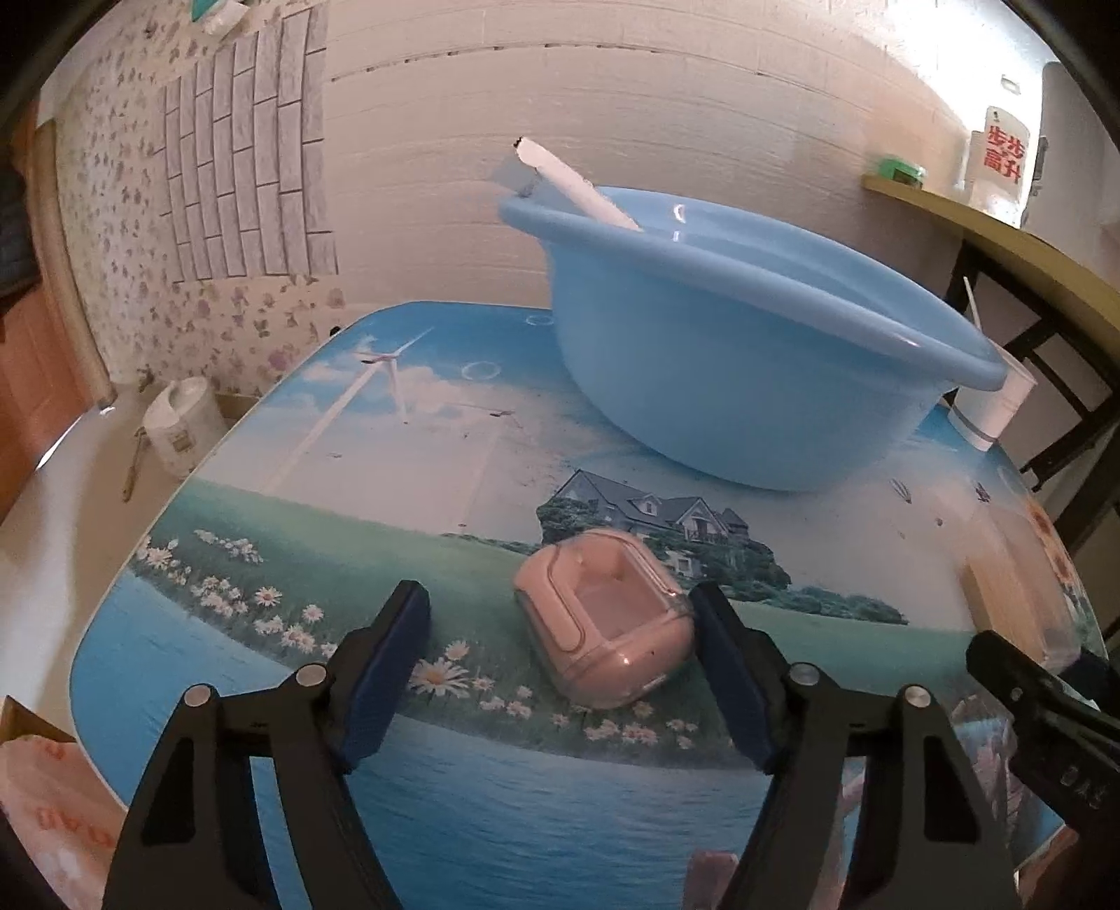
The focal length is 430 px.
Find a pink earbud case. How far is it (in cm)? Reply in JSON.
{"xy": [606, 617], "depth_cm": 10.1}
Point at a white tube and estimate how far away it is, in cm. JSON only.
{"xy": [575, 186], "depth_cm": 13.9}
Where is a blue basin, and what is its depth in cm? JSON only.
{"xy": [743, 337], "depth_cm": 10.7}
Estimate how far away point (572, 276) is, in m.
0.144
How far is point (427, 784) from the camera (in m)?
0.085
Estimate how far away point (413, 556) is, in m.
0.139
